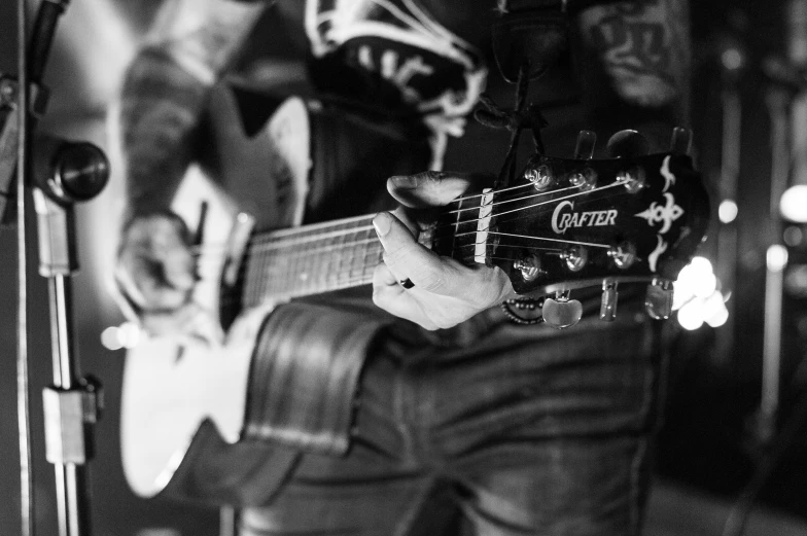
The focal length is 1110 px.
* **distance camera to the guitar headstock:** 0.73 m
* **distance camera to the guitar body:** 1.06 m
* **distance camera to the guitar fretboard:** 0.96 m
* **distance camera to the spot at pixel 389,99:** 0.99 m
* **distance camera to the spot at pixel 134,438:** 1.18 m
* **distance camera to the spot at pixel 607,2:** 0.87 m
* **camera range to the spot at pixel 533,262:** 0.75 m
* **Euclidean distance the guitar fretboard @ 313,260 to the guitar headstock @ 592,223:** 0.30 m
